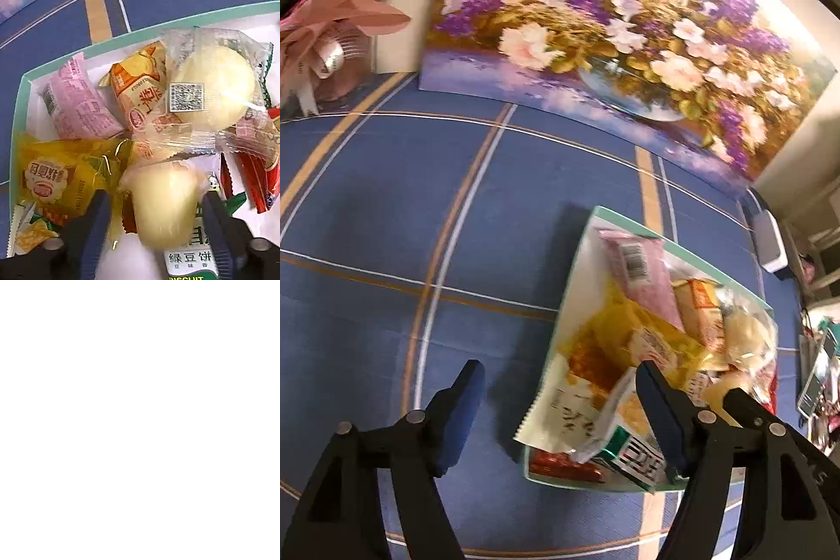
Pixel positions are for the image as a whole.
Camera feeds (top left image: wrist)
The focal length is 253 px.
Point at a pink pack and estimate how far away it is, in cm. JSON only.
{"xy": [78, 103], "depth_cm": 19.7}
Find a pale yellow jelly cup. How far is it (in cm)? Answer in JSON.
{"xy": [164, 210], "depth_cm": 10.3}
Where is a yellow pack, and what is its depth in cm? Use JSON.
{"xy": [63, 173], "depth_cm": 16.3}
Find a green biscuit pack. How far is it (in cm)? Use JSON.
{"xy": [195, 272], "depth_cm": 13.3}
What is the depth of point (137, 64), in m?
0.188
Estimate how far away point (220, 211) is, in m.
0.098
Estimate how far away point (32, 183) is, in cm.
16.6
